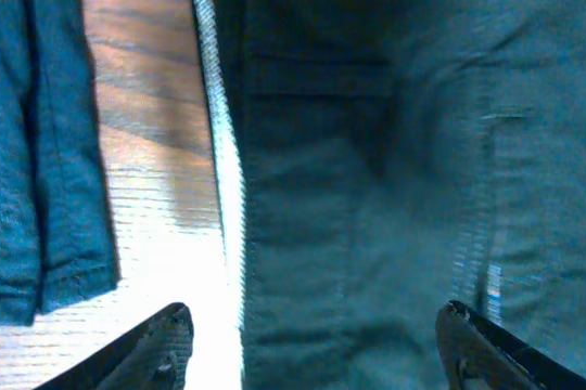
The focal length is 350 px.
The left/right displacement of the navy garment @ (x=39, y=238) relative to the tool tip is 9.4 centimetres left.
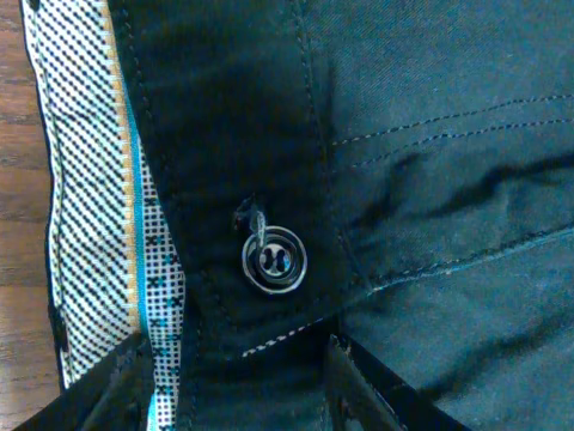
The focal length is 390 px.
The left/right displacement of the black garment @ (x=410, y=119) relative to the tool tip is 4.7 centimetres right.
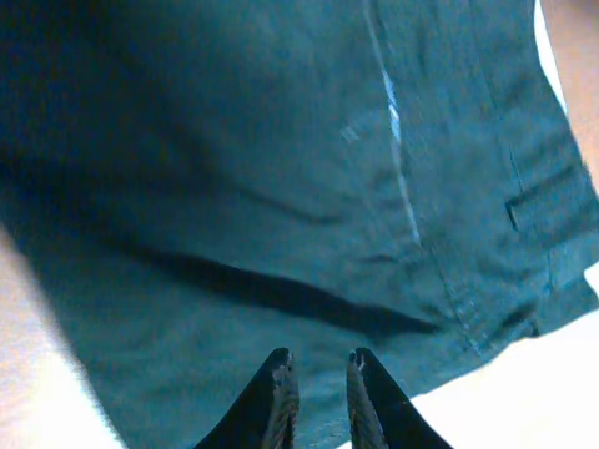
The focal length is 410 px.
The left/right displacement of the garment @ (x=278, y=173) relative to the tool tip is 1.9 centimetres left.
